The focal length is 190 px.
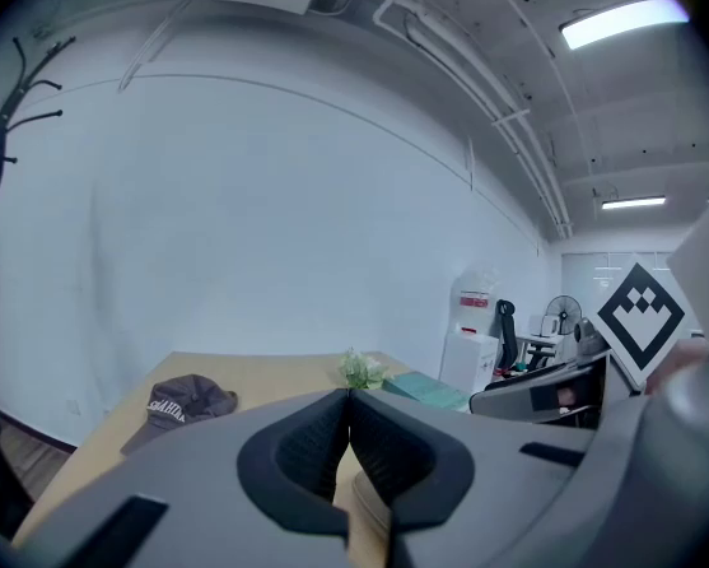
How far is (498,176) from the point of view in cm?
200.1

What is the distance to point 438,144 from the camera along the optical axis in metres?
1.47

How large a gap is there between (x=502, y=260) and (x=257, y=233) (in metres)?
2.40

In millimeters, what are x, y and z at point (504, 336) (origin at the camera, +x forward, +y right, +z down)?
(1655, 1546, 524)

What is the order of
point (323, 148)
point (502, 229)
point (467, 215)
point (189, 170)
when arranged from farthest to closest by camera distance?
point (502, 229), point (467, 215), point (323, 148), point (189, 170)

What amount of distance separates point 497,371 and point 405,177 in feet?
6.24

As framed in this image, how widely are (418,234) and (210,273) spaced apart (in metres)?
1.24

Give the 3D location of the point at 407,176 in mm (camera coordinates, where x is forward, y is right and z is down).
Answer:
(1270, 383, -773)

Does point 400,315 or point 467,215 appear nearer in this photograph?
point 400,315

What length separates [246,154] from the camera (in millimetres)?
803

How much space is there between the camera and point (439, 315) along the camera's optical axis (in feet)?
4.53

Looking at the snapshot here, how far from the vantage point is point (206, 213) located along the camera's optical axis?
72.9 centimetres

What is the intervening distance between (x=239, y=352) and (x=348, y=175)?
111.0 centimetres

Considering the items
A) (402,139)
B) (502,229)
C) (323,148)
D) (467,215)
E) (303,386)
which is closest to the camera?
(303,386)

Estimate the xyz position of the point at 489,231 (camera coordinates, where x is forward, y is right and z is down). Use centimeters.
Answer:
(177.8, 141.8, -56.9)

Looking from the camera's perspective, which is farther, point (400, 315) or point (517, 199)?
point (517, 199)

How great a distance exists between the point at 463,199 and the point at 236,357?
2069mm

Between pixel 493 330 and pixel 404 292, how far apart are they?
53.71 inches

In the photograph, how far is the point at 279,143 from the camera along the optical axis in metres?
0.88

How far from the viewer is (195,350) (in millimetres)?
683

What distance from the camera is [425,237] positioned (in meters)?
1.32

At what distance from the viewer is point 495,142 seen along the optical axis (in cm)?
206.1
